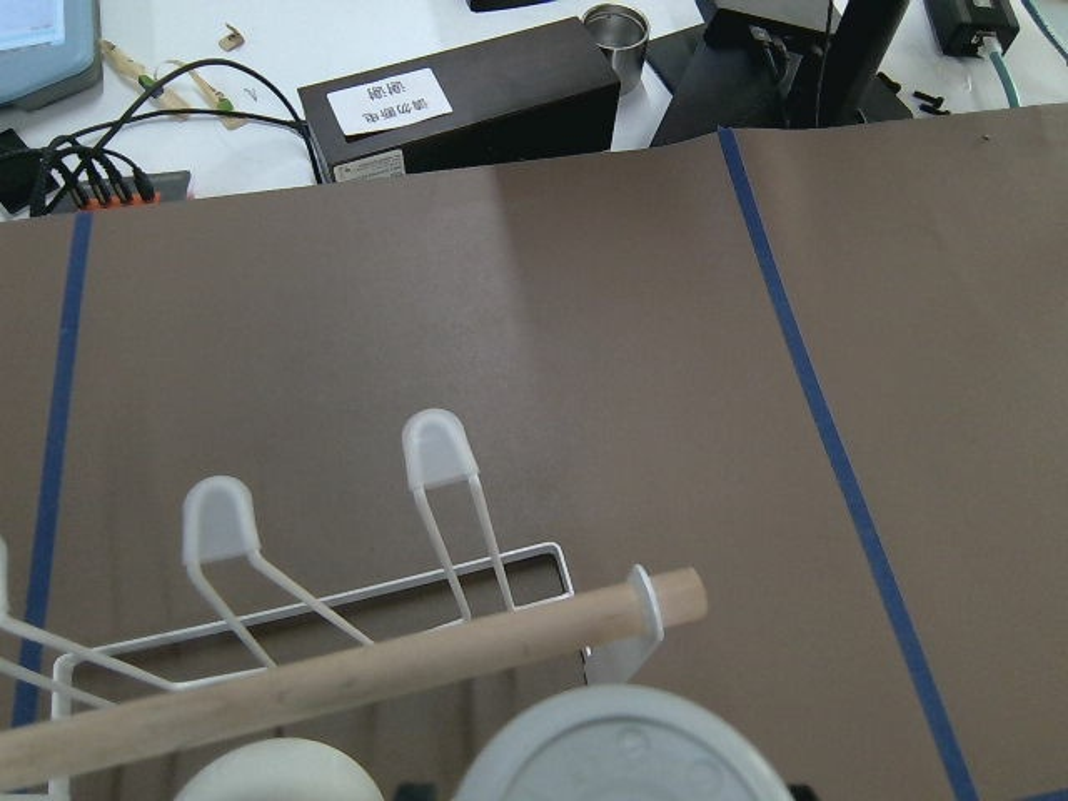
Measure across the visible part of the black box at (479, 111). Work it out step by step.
True size ≈ 22.5 cm
Endpoints: (318, 153), (615, 76)
Apparent size = sqrt((615 - 318)^2 + (153 - 76)^2) = 307 px
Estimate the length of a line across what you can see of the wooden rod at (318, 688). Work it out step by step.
True size ≈ 1.3 cm
Endpoints: (312, 660), (325, 714)
Apparent size = sqrt((325 - 312)^2 + (714 - 660)^2) = 56 px
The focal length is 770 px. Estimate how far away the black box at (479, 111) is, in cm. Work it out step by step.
Depth = focal length * true size / apparent size = 770 * 22.5 / 307 = 56.4 cm
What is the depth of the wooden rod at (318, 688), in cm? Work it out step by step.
Depth = focal length * true size / apparent size = 770 * 1.3 / 56 = 17.9 cm
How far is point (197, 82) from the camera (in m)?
0.648
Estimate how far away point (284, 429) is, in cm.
40.2
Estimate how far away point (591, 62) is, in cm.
58.3
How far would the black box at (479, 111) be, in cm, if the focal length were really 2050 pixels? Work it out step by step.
Depth = focal length * true size / apparent size = 2050 * 22.5 / 307 = 150.2 cm
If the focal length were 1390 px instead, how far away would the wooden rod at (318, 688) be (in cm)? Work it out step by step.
Depth = focal length * true size / apparent size = 1390 * 1.3 / 56 = 32.3 cm
